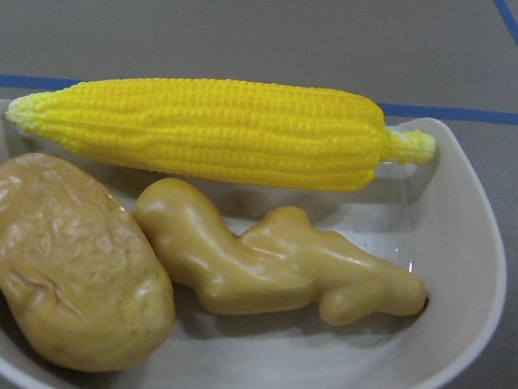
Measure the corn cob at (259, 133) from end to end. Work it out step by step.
Actual size ≈ 19.9 cm
Edge pixels: (8, 111), (435, 149)
Apparent size = sqrt((435 - 8)^2 + (149 - 111)^2) = 429 px
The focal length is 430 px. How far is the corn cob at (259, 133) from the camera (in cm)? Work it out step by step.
Distance = focal length * actual size / apparent size = 430 * 19.9 / 429 = 19.9 cm
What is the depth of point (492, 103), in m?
0.285
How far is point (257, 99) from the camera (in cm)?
19.1
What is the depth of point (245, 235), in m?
0.187
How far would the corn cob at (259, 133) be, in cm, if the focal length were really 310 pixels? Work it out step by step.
Distance = focal length * actual size / apparent size = 310 * 19.9 / 429 = 14.4 cm
